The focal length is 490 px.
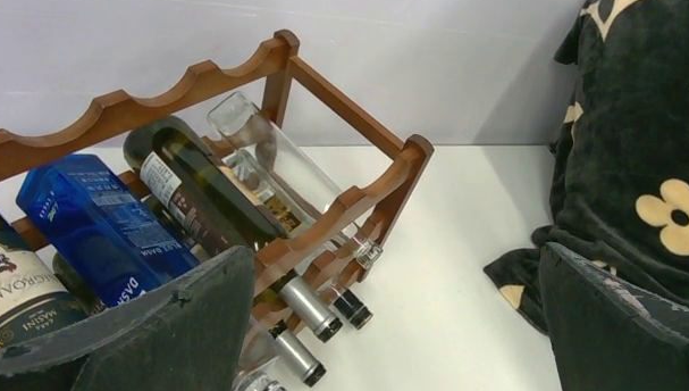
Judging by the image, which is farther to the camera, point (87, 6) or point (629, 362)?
point (87, 6)

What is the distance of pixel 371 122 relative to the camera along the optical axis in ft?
1.786

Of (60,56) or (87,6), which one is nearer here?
(87,6)

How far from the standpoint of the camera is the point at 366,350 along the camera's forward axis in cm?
63.5

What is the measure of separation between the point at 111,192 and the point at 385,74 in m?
0.473

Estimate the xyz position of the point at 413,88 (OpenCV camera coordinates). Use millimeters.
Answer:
(121, -184, 833)

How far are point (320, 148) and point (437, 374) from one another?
1.379 ft

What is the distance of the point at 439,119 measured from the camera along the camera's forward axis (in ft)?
2.993

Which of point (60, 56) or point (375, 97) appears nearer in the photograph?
point (60, 56)

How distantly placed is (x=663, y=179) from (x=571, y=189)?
6.21 inches

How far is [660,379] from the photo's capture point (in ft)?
0.243

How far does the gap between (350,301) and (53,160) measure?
0.356 meters

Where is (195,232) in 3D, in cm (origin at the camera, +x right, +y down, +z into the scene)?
(-14.0, 3.5, 48.8)

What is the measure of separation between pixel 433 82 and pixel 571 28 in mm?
263

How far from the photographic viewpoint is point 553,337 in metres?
0.129

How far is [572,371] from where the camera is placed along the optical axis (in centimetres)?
11.4

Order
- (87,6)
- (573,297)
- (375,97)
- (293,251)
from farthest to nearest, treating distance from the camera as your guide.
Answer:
1. (375,97)
2. (87,6)
3. (293,251)
4. (573,297)

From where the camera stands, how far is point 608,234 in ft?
2.235

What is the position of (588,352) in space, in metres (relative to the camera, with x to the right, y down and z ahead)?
(0.055, 0.035, 0.104)

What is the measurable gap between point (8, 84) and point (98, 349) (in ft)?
2.313

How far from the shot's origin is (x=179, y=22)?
2.118 ft

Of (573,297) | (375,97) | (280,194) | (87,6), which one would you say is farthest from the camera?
(375,97)

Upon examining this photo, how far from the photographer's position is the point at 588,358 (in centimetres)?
10.4
